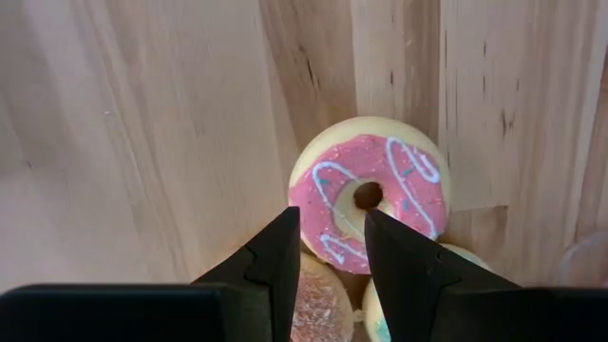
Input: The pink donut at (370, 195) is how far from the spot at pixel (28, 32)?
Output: Estimated: 204 millimetres.
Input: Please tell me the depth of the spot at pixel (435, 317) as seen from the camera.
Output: 61 millimetres from the camera.
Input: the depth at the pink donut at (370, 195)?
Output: About 172 millimetres from the camera.
